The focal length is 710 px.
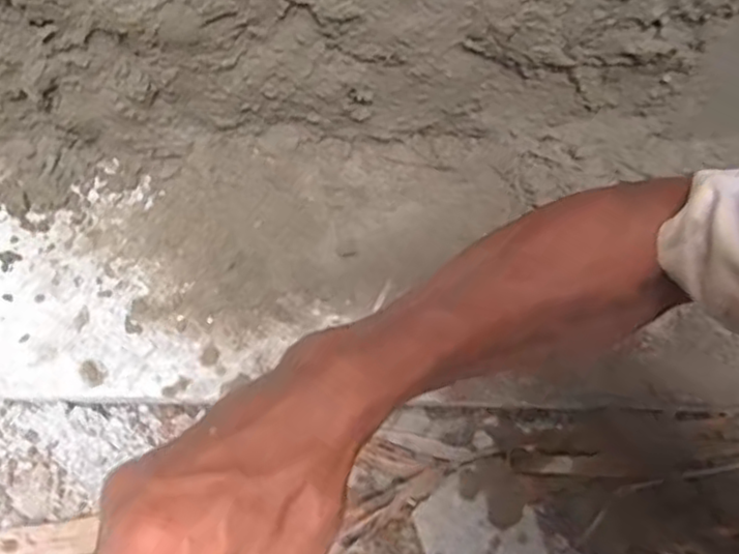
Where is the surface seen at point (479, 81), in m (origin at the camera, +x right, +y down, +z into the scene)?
(0.114, -0.207, 0.742)

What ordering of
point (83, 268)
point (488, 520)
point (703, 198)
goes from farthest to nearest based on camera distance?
point (83, 268) > point (488, 520) > point (703, 198)

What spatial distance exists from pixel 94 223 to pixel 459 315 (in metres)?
0.580

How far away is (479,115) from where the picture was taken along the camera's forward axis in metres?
0.786

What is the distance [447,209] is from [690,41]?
0.292 metres

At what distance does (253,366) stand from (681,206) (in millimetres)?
458

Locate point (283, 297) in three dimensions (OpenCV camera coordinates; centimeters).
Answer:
(-9.1, 1.9, 74.3)

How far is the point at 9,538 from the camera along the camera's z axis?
2.216 feet

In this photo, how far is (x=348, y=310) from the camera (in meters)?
0.741

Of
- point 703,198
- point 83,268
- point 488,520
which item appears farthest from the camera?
point 83,268

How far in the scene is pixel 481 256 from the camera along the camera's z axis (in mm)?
352

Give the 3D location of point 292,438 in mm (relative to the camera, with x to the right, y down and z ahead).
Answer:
(-30, 60, 276)

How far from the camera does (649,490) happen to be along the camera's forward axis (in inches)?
27.95

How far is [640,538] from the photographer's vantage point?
0.695m

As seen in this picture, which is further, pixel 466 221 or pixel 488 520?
pixel 466 221

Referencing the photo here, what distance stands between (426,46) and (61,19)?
1.179 ft

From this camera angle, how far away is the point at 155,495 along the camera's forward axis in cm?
25.8

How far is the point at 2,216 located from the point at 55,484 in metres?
0.303

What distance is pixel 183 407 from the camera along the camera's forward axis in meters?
0.740

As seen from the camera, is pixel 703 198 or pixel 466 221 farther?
pixel 466 221

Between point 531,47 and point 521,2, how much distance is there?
0.168ft

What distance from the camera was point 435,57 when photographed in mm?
710

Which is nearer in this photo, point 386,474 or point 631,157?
point 386,474
